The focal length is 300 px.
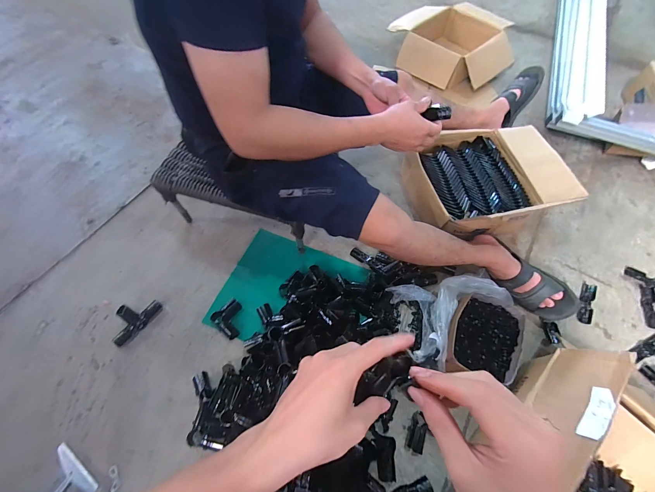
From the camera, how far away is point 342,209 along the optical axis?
582mm

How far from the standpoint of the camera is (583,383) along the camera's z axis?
0.53 m

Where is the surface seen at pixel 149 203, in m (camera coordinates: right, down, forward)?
(-0.577, -0.137, 0.959)

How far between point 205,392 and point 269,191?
0.47m

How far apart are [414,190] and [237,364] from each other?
708 mm

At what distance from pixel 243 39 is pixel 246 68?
56 mm

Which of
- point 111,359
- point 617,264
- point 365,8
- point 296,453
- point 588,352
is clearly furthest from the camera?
point 365,8

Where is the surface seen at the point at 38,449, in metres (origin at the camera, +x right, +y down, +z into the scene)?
(-0.609, 0.428, 0.624)

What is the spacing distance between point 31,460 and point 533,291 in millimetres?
1201

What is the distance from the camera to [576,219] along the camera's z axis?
95.7cm

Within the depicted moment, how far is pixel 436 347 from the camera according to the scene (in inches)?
27.96

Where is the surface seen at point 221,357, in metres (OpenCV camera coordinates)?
(-0.265, 0.279, 0.741)

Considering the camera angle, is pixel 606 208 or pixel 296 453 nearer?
pixel 296 453

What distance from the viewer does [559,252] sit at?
0.91 meters

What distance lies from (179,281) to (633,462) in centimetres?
107.8

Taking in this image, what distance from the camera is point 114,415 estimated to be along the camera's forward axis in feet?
2.17

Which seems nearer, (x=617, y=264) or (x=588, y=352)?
(x=588, y=352)

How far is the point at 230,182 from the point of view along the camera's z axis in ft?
2.07

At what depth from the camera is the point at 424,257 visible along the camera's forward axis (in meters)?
0.61

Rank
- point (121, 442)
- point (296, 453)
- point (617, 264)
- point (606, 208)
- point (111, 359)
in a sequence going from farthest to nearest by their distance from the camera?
point (606, 208) > point (617, 264) > point (111, 359) > point (121, 442) > point (296, 453)

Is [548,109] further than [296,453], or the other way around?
[548,109]

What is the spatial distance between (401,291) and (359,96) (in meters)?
0.52

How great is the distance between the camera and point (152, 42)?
0.52 metres
